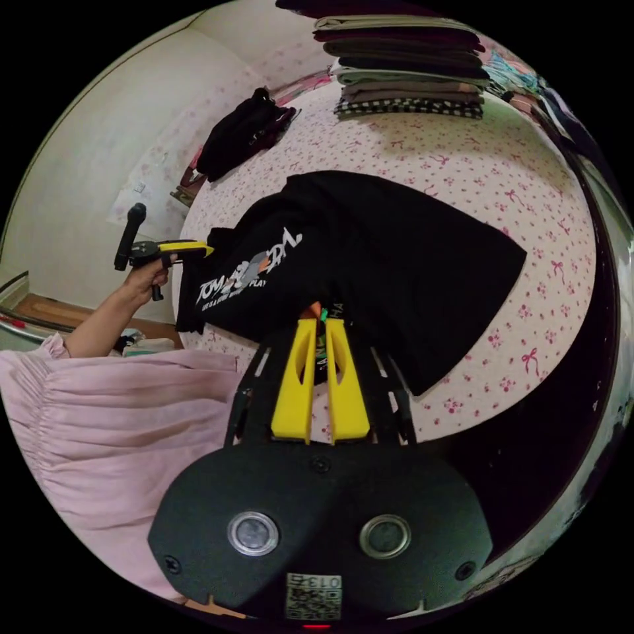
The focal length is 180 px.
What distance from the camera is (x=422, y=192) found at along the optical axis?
0.204 meters

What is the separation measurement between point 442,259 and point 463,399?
0.161 m

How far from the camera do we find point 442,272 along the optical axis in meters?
0.179

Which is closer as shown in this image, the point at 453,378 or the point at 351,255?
the point at 453,378

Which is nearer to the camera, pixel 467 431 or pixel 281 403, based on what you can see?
pixel 281 403

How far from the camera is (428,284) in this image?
0.186 metres

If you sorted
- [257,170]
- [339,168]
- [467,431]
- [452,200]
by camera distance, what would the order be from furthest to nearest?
[257,170]
[339,168]
[452,200]
[467,431]

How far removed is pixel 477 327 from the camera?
156 mm

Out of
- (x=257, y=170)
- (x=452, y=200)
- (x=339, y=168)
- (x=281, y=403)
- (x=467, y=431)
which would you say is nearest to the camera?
(x=281, y=403)

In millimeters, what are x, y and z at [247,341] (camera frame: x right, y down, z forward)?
(-124, 35, 310)

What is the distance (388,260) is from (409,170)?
182 mm

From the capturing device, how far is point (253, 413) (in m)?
0.064

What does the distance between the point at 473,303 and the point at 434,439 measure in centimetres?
15.9

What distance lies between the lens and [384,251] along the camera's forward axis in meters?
0.211

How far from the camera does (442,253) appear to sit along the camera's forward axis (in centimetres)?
18.1

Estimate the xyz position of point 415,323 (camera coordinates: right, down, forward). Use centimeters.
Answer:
(10.6, 0.3, 18.4)

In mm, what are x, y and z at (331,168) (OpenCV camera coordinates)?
(27, -303, 292)

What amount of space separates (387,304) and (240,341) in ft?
0.847

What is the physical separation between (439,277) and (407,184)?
0.162 metres

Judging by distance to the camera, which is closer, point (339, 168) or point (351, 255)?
point (351, 255)

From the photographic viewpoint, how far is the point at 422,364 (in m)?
0.174

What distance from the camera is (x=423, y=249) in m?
0.191

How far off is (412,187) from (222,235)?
392 mm
